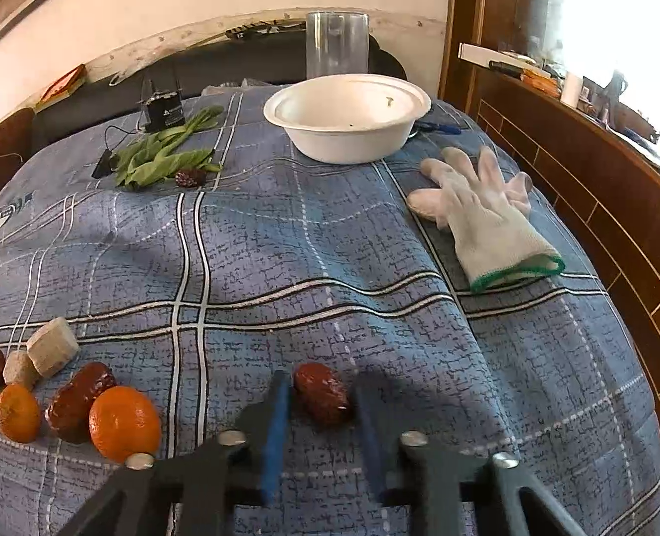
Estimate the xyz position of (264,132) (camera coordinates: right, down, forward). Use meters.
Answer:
(-0.072, -0.156, 0.318)

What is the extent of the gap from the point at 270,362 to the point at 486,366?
94 millimetres

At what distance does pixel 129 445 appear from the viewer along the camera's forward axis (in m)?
0.083

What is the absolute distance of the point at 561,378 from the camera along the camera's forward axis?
0.116 metres

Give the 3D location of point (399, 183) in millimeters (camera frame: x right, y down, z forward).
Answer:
(55, -67, 232)

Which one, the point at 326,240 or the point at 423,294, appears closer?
the point at 423,294

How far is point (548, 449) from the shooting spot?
9.4 cm

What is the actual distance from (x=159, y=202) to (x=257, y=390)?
0.151 meters

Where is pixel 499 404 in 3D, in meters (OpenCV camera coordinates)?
(0.068, 0.052, 0.098)

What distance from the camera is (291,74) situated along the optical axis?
39.42 inches

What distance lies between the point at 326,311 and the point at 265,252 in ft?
0.159

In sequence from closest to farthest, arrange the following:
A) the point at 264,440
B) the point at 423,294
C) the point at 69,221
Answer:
1. the point at 264,440
2. the point at 423,294
3. the point at 69,221

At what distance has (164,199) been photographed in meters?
0.188

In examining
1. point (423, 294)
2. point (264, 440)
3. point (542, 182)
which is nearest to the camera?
point (264, 440)

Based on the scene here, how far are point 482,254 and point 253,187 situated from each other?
0.165 metres

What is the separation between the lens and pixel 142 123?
413 millimetres

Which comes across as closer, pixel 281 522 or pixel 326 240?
pixel 281 522

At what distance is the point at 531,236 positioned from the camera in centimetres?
15.4

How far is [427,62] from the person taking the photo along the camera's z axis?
1.141 meters

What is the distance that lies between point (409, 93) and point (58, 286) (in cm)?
34.2

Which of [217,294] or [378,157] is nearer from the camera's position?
[217,294]

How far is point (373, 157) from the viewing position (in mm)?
247
